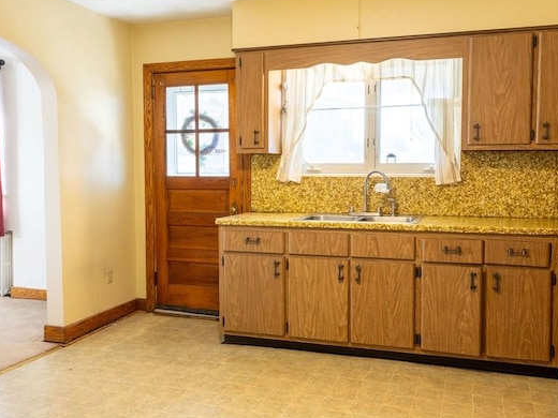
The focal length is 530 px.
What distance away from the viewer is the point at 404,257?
335 cm

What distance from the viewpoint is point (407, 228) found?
3.32 meters

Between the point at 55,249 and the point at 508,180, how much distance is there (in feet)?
10.6

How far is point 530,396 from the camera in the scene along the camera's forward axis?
2.91 metres

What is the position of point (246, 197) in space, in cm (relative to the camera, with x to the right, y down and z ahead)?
(-26, -9, 431)

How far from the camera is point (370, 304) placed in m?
3.44

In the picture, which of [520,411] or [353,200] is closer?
[520,411]

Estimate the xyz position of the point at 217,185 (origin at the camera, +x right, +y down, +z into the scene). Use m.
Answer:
(-0.51, -0.19, 4.42)

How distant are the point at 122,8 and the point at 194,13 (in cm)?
54

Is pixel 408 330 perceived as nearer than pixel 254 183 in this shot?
Yes

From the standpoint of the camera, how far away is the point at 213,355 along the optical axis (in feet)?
11.8

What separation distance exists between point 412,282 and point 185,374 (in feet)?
4.99

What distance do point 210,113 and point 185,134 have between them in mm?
297

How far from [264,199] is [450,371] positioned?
1.88 meters

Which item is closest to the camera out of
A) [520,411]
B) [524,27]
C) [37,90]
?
[520,411]

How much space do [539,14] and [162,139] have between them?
3001 mm

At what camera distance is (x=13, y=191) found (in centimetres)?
520

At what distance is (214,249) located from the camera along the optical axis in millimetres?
4488

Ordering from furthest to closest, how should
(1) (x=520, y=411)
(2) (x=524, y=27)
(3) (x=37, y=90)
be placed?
(3) (x=37, y=90)
(2) (x=524, y=27)
(1) (x=520, y=411)

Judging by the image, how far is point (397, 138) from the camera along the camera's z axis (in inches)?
156

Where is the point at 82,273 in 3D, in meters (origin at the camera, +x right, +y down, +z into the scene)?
(-1.49, 0.49, 4.07)

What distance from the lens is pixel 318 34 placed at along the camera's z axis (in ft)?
12.3

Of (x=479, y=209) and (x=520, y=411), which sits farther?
(x=479, y=209)
